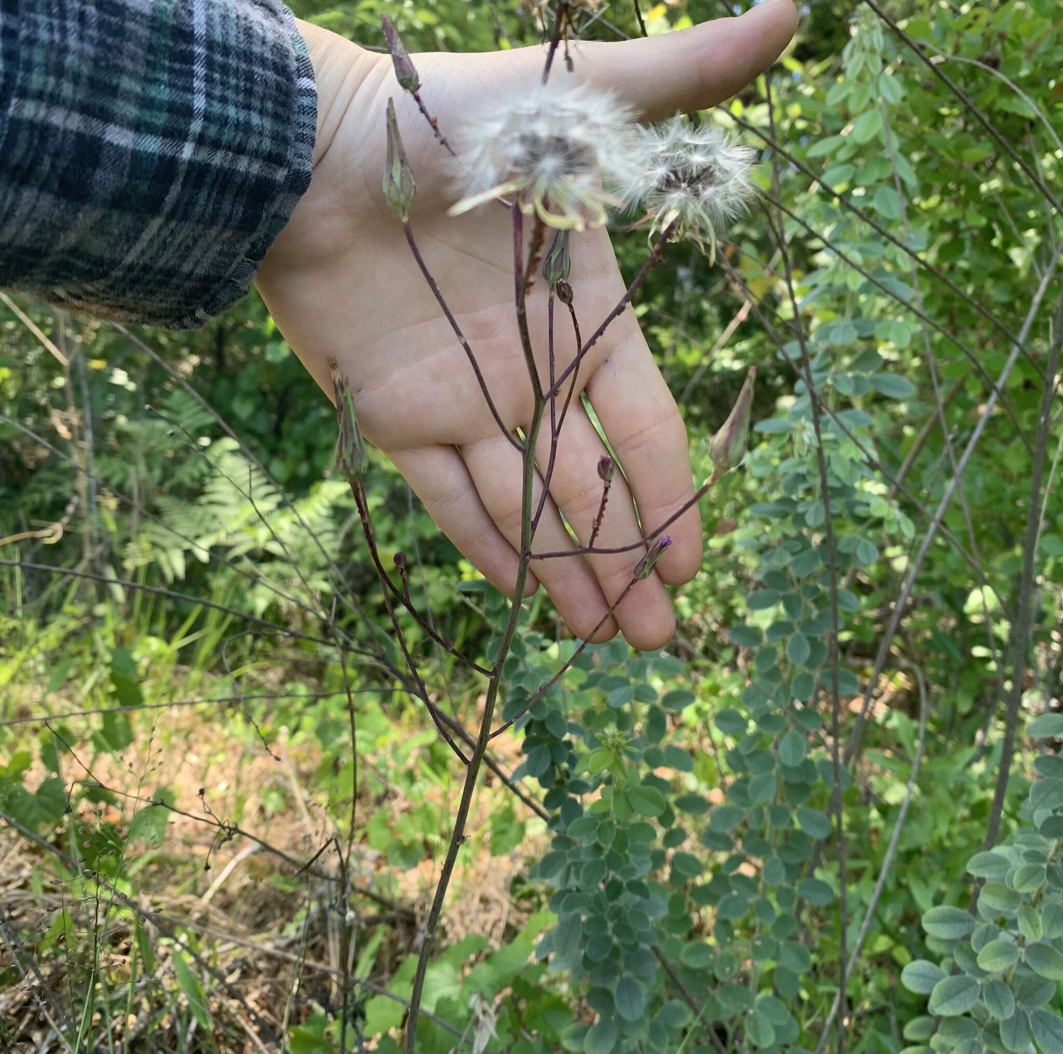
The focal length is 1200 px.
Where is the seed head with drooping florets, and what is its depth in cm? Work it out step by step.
Position in the image: (548, 152)
Edge pixels: (459, 159), (631, 150)
Apparent size = √((631 - 459)² + (159 - 150)²) = 172 px
True size ≈ 4.5 cm
Distance = focal length · true size / apparent size = 1200 · 4.5 / 172 = 31.4 cm
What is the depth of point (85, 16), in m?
0.390
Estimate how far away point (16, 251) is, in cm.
41.5
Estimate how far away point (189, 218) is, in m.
0.432
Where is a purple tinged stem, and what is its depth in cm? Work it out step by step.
Position in the image: (461, 338)
Edge pixels: (404, 224), (521, 451)
Apparent size = √((521 - 404)² + (451 - 224)²) = 255 px
True size ≈ 6.7 cm
Distance = focal length · true size / apparent size = 1200 · 6.7 / 255 = 31.5 cm
